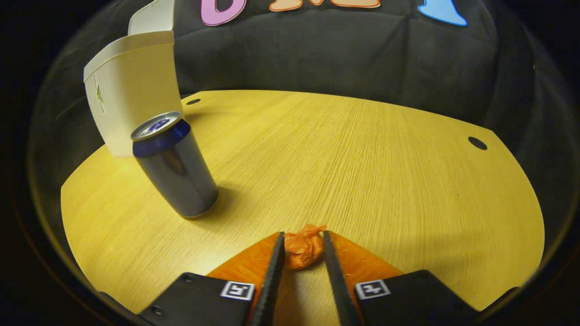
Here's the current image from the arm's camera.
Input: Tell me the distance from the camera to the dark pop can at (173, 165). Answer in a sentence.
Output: The dark pop can at (173, 165) appears at a camera distance of 5.5 inches.
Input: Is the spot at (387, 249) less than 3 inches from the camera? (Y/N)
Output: N.
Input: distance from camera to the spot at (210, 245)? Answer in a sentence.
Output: From the look of it, the spot at (210, 245) is 6.1 inches from the camera.
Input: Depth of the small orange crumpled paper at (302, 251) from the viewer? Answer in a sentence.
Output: From where the picture was taken, the small orange crumpled paper at (302, 251) is about 5.0 inches away.
